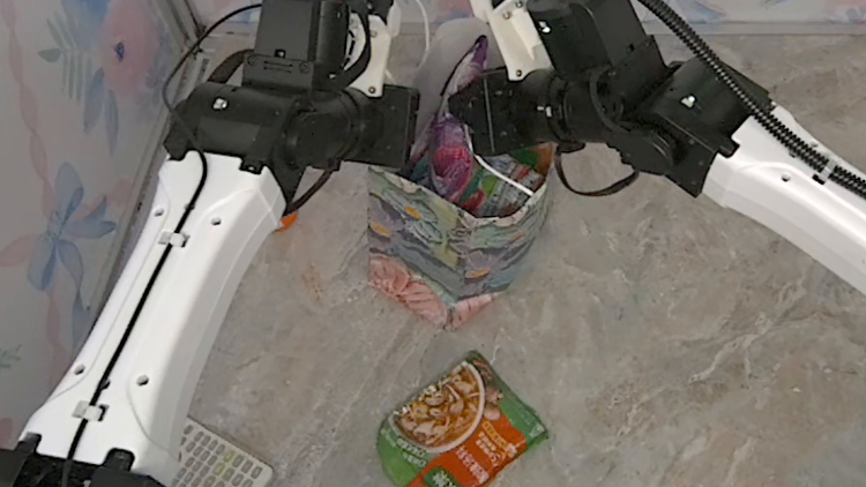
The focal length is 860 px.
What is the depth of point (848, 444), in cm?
86.8
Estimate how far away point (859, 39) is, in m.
1.233
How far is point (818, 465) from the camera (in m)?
0.856
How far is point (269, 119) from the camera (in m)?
0.528
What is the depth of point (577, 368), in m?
0.918
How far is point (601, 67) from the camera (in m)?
0.576
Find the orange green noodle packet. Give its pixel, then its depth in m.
(454, 434), 0.862 m
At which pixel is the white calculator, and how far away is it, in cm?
(216, 474), 83.4 cm
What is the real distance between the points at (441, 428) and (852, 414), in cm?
42.1
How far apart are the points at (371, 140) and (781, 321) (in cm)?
52.2
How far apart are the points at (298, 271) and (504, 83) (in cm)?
45.6
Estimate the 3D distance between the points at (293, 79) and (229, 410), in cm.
47.4
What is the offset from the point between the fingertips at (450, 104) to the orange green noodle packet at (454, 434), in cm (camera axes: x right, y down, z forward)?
-0.9, 32.8, 10.3
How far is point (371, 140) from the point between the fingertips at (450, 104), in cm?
9.5
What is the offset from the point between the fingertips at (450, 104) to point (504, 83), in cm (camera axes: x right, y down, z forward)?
5.2, -1.5, -9.0
